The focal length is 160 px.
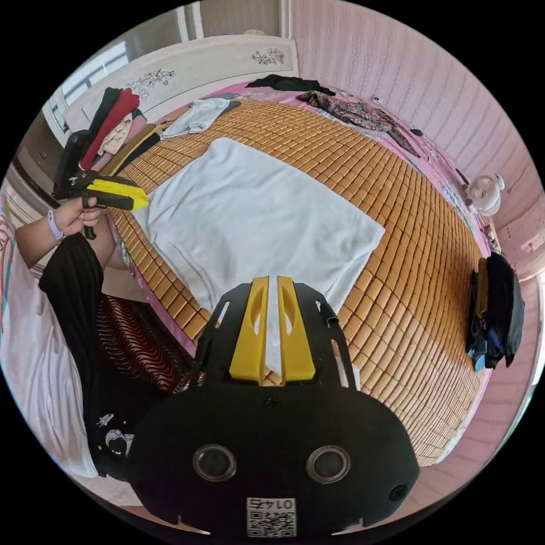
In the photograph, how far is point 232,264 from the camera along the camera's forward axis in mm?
243

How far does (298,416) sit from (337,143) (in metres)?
0.572

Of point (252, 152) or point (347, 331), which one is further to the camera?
point (252, 152)

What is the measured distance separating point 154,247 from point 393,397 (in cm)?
52.4

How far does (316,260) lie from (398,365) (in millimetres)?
242

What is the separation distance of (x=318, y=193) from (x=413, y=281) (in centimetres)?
26.0

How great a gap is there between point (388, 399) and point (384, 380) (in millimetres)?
45

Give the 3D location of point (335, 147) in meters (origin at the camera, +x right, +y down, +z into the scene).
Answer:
(0.179, -0.375, 0.345)

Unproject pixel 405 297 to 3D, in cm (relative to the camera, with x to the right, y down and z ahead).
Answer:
(24.3, 3.5, 23.4)

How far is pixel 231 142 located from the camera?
0.318 m

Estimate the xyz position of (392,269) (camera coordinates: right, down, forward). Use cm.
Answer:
(22.0, -1.6, 24.6)

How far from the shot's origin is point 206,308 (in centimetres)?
22.6

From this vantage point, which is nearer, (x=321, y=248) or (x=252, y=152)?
(x=321, y=248)

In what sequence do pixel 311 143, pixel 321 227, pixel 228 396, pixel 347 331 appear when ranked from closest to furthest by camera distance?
pixel 228 396 < pixel 347 331 < pixel 321 227 < pixel 311 143

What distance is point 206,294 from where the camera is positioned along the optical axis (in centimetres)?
23.1

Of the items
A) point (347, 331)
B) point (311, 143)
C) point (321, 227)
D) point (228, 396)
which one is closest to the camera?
point (228, 396)

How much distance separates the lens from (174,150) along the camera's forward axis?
343 millimetres

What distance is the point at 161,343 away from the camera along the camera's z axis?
336mm

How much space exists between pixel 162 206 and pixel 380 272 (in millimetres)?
450

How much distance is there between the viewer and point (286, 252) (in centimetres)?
25.1

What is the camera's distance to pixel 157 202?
0.901 ft

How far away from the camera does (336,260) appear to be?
0.249 metres
